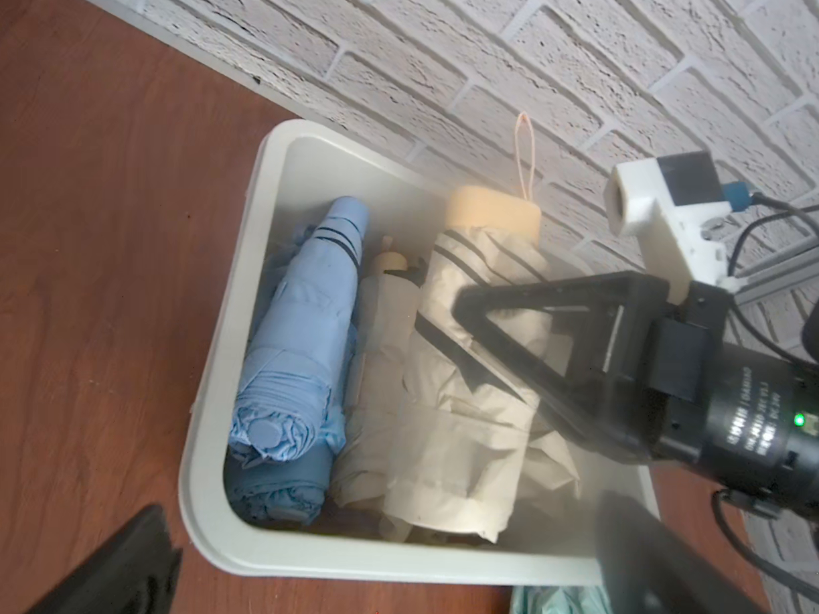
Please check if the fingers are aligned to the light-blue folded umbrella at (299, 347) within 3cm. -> No
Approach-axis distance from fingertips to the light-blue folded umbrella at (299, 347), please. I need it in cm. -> Approx. 10.9cm.
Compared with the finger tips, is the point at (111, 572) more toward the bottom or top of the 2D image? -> Bottom.
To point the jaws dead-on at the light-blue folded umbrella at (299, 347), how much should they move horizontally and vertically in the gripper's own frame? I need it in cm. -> 4.4cm to the left and 4.1cm down.
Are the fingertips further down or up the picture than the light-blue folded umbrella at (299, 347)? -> Down.
